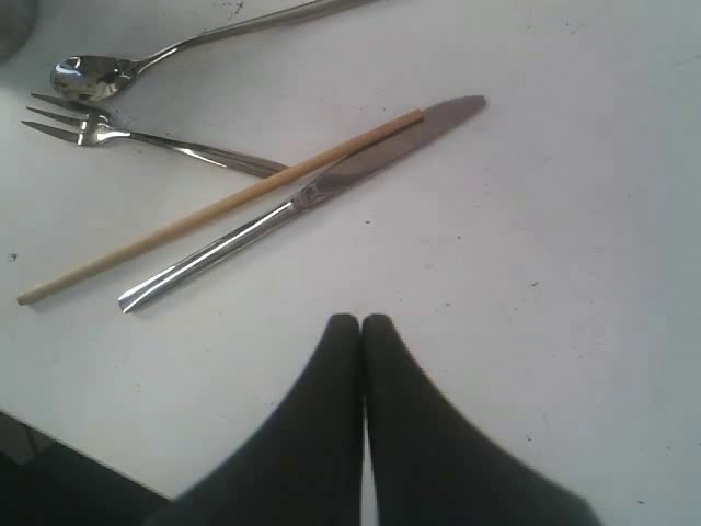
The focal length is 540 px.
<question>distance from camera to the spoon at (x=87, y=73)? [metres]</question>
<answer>About 0.311 metres</answer>
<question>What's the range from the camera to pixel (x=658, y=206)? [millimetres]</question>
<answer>About 242 millimetres</answer>
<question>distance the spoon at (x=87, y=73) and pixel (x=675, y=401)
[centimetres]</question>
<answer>About 33.8 centimetres</answer>
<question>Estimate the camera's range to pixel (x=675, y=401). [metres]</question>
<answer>About 0.225 metres</answer>
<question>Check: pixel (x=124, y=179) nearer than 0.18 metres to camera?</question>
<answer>No</answer>
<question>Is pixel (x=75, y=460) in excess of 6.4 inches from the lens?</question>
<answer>Yes</answer>
